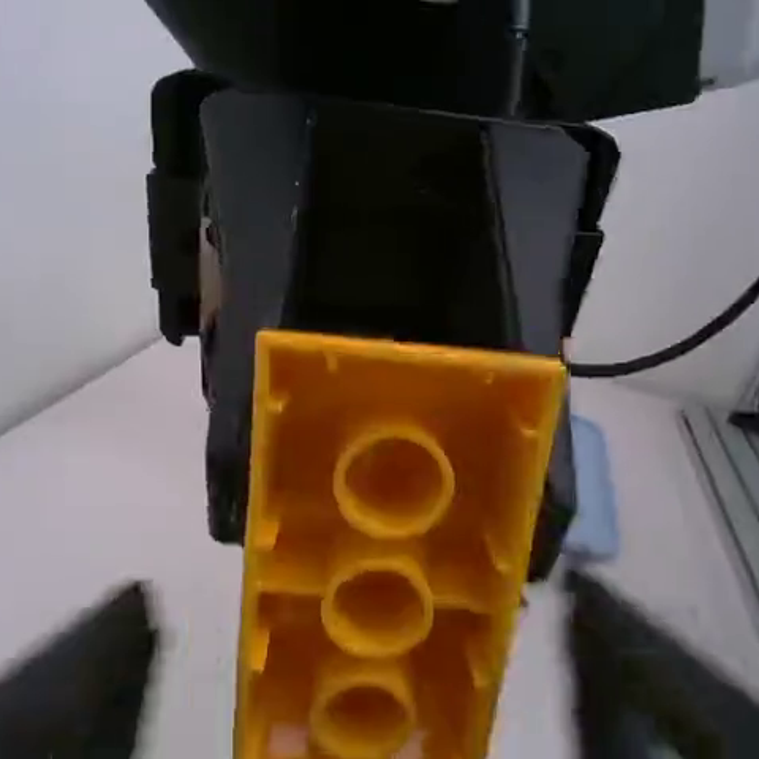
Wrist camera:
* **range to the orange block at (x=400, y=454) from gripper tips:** 4.0 centimetres
